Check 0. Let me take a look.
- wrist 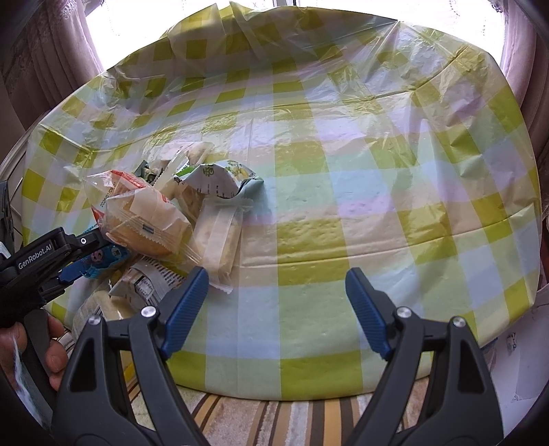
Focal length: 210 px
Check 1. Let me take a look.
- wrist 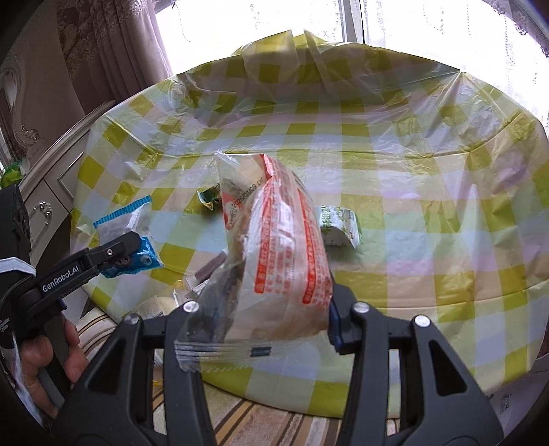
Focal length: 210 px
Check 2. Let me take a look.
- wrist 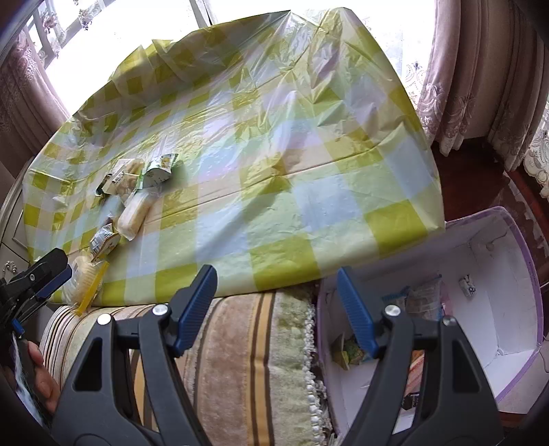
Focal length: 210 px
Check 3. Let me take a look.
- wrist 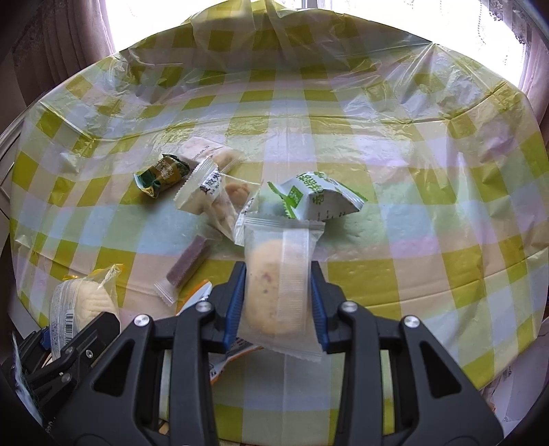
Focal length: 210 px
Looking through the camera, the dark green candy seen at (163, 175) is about 191 millimetres away.
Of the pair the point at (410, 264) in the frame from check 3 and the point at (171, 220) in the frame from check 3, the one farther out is the point at (171, 220) in the frame from check 3.
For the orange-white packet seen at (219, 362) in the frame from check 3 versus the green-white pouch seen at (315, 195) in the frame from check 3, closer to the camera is the orange-white packet.
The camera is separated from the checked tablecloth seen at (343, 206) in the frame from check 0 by 185 millimetres.
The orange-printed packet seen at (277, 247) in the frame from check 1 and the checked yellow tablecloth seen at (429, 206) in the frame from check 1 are 250 millimetres apart.
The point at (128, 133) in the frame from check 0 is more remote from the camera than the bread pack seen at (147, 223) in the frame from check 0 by 239 millimetres.
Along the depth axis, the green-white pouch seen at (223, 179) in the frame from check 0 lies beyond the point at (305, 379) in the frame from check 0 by 58 millimetres.
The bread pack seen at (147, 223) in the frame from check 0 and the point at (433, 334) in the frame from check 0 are 160 millimetres apart.
